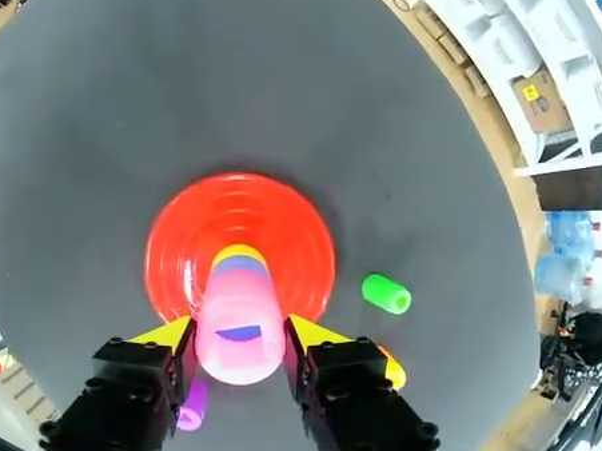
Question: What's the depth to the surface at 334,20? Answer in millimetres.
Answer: 260

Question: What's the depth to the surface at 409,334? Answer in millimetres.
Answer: 292

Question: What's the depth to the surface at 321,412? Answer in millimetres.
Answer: 65

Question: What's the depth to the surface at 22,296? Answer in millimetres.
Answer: 196

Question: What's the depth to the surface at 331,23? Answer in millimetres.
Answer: 260

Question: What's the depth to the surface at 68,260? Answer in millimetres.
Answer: 212

